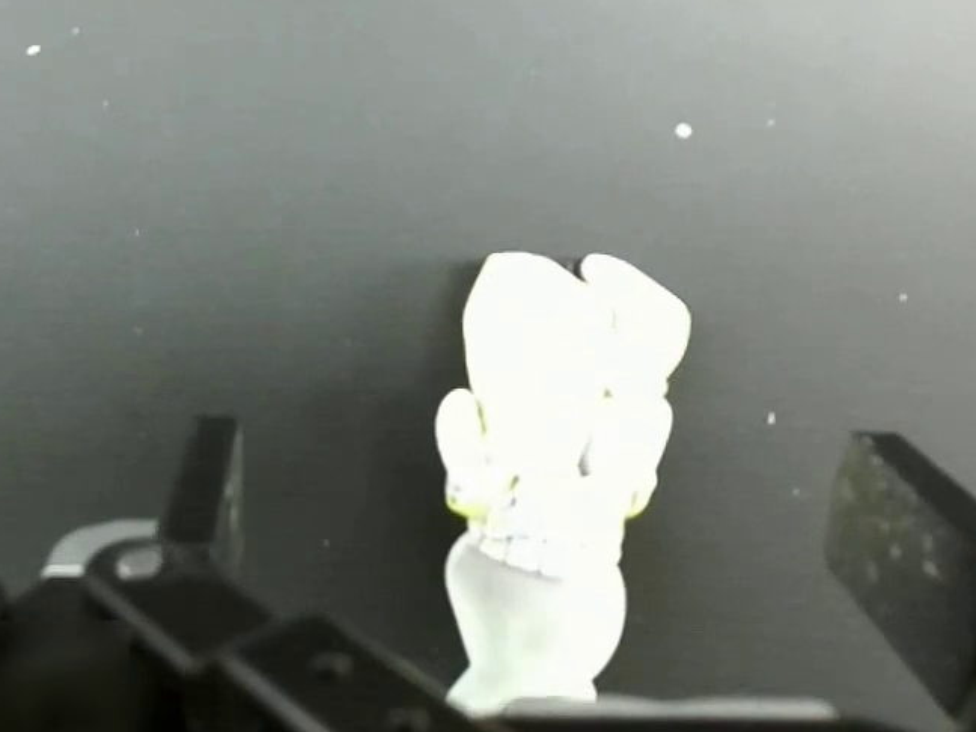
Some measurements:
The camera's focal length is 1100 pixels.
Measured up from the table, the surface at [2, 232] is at 0 millimeters.
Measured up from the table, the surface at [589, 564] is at 25 millimeters.
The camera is 214 millimeters above the table.
